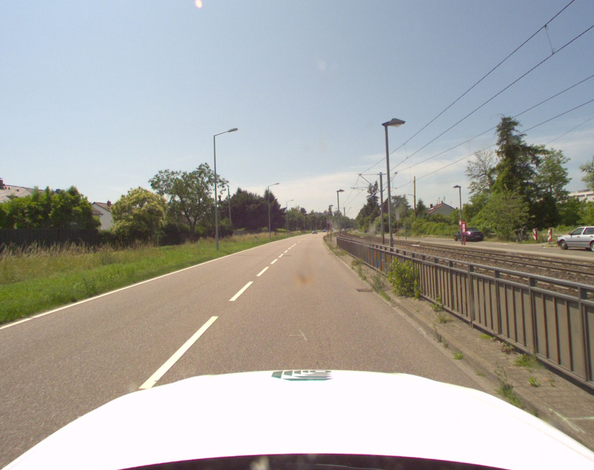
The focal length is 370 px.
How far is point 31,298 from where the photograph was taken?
840cm

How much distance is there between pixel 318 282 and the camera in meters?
10.6

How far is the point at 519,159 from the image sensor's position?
5252 centimetres

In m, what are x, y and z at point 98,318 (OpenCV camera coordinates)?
(-3.55, 1.47, 6.54)

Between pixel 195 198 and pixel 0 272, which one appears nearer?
pixel 0 272

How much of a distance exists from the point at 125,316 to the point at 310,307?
3424 mm

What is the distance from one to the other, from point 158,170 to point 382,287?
139ft

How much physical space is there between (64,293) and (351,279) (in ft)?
24.8

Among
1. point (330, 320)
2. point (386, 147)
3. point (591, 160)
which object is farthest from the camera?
point (591, 160)

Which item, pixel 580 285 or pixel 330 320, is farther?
pixel 330 320

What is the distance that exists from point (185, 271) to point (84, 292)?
5.06 m

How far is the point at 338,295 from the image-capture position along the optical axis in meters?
8.42

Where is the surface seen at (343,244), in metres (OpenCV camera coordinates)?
(3.11, 0.64, 24.48)

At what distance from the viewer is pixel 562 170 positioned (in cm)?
5048

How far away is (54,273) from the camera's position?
13262 mm

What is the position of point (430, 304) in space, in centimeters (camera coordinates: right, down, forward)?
(230, 117, 634)

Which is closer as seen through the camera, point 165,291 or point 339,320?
point 339,320

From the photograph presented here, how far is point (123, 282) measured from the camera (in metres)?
11.0

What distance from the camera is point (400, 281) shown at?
8143mm

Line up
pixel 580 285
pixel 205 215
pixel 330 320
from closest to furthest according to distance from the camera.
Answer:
pixel 580 285
pixel 330 320
pixel 205 215

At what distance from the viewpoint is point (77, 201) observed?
3798 cm

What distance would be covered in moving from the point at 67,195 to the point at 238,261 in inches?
1076

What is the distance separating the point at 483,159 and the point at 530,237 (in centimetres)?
3235
